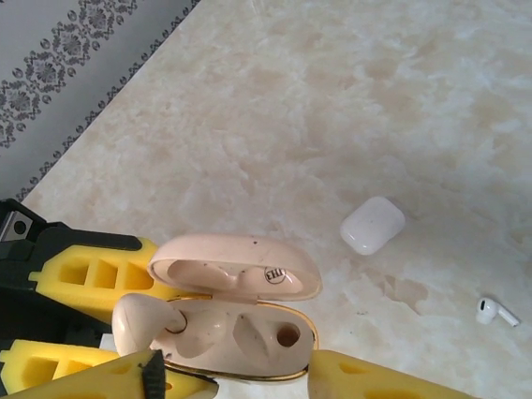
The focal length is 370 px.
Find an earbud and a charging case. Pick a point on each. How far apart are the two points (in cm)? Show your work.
Earbud: pixel (495, 312), depth ~ 30.8 cm
Charging case: pixel (371, 226), depth ~ 36.0 cm
Gap in the image plane ~ 11.4 cm
Depth gap = 36.0 - 30.8 = 5.2 cm
Straight-line distance = sqrt(gap in the image plane**2 + depth gap**2) = sqrt(11.4**2 + 5.2**2) = 12.5 cm
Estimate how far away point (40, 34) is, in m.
0.536
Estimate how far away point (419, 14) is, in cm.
46.4
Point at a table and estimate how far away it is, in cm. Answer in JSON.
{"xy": [421, 94], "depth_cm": 42.0}
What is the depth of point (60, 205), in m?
0.540
